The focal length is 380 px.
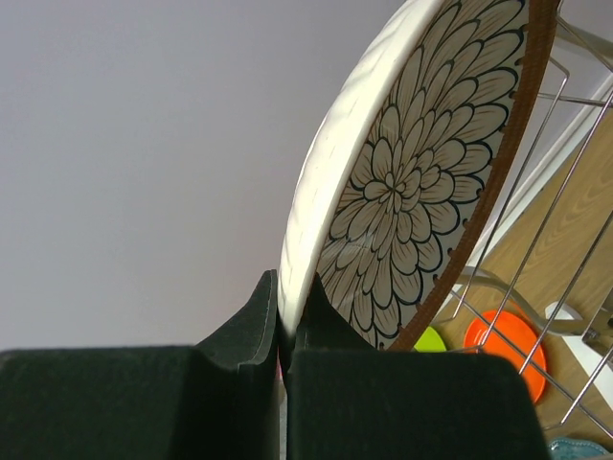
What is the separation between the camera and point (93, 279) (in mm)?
524

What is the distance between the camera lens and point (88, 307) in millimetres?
555

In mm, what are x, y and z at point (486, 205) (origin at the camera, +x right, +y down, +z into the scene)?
(116, -17, 245)

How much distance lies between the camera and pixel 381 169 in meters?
0.188

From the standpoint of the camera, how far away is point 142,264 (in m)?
0.530

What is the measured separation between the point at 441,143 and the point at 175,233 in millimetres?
398

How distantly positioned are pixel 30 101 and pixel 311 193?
0.397 meters

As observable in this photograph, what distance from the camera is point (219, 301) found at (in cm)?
62.7

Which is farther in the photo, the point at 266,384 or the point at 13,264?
the point at 13,264

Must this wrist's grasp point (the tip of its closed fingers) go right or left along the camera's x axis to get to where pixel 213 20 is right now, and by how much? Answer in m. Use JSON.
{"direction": "left", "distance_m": 0.086}

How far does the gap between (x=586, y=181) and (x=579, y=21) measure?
0.665 ft

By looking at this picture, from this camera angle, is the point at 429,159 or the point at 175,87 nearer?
the point at 429,159

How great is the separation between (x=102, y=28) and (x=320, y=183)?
0.357 metres

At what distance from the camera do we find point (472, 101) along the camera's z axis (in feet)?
0.653

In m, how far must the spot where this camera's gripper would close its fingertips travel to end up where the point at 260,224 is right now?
0.398

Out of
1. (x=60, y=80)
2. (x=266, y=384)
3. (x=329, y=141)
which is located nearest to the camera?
(x=266, y=384)

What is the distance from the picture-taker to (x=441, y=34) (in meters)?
0.152

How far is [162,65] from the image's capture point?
1.221ft

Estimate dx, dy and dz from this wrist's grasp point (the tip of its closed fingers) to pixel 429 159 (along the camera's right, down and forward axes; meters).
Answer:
(0.075, -0.061, 0.065)

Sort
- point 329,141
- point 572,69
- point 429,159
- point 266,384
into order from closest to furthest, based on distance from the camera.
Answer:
point 266,384 → point 329,141 → point 429,159 → point 572,69

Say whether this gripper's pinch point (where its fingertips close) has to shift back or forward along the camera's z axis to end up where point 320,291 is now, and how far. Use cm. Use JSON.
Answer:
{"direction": "back", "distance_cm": 3.0}

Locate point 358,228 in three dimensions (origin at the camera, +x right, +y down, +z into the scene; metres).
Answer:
(0.026, -0.002, 0.196)

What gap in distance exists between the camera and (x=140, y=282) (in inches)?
21.77

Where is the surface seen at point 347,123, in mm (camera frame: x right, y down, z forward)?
(9, -26, 90)

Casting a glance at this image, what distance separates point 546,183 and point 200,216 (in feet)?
1.690

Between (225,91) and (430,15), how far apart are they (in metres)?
0.358

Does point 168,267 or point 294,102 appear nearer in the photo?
point 294,102
